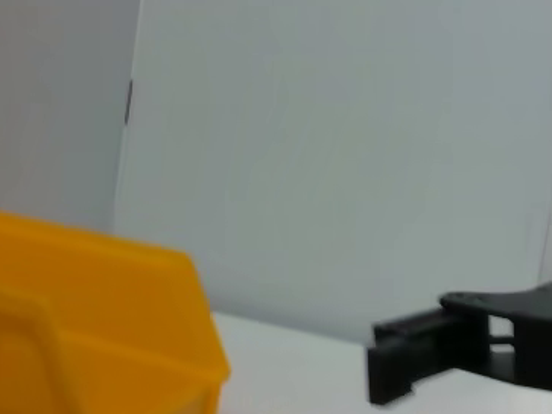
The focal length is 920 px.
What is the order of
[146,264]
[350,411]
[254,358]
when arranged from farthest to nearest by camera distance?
[254,358] → [350,411] → [146,264]

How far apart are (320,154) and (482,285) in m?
0.182

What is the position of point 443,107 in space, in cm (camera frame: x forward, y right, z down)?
(80.5, 14.5, -8.6)

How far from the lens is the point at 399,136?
818mm

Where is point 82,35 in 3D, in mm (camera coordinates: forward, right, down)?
(786, -165, -147)

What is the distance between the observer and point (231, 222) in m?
0.873

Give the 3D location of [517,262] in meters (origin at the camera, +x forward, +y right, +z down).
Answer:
(0.797, 0.205, 0.047)

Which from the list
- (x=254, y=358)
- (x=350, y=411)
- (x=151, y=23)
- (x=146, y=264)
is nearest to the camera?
(x=146, y=264)

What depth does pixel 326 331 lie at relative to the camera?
2.797ft

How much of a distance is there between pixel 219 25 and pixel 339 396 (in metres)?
0.368

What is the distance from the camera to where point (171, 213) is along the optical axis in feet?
2.922

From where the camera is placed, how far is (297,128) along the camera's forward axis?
845 millimetres

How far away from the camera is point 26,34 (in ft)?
2.303

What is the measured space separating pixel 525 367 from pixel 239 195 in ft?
1.705

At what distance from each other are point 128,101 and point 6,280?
37.6cm

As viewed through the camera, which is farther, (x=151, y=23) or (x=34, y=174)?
(x=151, y=23)

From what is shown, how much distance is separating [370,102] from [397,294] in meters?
0.172

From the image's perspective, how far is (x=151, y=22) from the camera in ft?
2.879

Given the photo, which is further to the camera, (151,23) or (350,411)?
(151,23)

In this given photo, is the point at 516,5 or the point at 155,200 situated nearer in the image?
the point at 516,5

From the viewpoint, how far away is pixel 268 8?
0.844m

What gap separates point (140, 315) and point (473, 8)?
43.1 cm

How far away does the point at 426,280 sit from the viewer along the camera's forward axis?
2.695 feet
